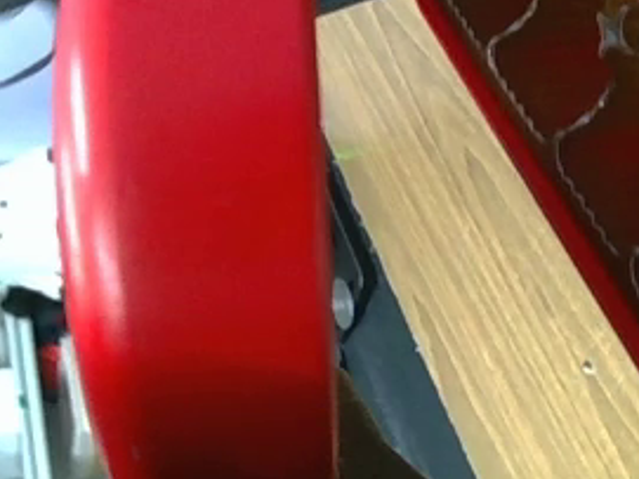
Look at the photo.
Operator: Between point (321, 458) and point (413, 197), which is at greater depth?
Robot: point (413, 197)
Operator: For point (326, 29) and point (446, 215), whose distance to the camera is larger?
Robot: point (326, 29)
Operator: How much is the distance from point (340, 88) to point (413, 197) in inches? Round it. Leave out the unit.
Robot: 4
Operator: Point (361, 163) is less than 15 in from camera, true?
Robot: Nope.
